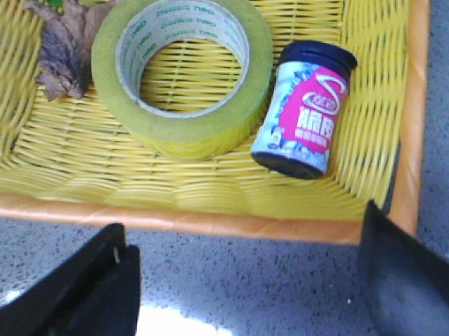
Is the list [the tape, the ginger-like root] already sorted by image x from smallest to largest, with x growing rightward?
no
Would it be a mistake to describe the tape as being to the right of the ginger-like root in this photo?
no
